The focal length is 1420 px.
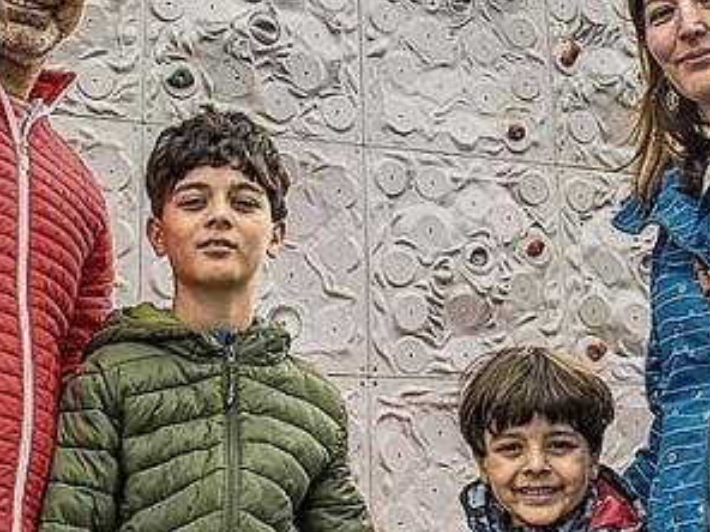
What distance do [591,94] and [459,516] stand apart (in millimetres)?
1262

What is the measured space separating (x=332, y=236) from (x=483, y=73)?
676 millimetres

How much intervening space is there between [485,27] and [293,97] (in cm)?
64

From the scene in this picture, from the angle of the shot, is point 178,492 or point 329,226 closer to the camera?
point 178,492

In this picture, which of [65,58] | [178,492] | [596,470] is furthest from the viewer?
[65,58]

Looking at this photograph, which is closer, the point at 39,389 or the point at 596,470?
the point at 39,389

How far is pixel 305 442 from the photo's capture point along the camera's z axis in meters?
1.93

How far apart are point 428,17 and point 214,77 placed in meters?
0.66

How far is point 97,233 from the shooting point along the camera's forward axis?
2067 mm

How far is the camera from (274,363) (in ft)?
6.49

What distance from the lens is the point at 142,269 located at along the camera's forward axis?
3.31 metres

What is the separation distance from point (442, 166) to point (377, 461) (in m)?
0.80

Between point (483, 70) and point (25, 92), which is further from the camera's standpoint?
point (483, 70)

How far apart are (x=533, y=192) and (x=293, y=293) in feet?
2.54

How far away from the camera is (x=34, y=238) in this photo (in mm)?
1867

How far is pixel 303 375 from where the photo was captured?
2.01 m

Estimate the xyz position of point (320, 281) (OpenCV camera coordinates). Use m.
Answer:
(-0.09, 0.04, 3.53)

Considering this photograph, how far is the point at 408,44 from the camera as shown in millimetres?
3788

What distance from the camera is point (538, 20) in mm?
3980

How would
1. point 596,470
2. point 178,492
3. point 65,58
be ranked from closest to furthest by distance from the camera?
point 178,492
point 596,470
point 65,58

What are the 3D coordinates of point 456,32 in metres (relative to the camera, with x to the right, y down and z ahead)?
(0.28, -0.64, 3.86)

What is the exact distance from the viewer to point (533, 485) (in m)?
2.11

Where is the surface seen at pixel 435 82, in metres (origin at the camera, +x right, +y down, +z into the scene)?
(0.22, -0.49, 3.80)
